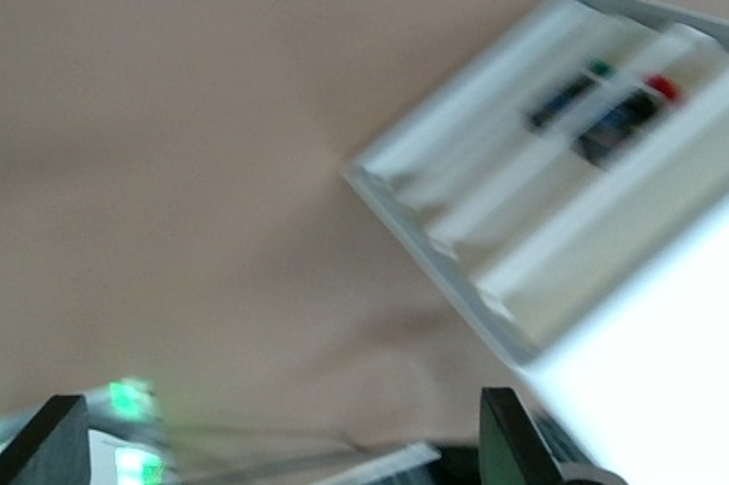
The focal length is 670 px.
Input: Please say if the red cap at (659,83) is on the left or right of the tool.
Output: right
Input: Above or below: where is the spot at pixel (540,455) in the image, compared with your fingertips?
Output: below
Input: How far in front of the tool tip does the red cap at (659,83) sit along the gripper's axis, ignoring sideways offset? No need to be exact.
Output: 33 cm
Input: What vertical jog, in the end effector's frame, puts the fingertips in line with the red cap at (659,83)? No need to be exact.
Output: 9 cm up
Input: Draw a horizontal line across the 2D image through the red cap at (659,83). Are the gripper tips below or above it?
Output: below
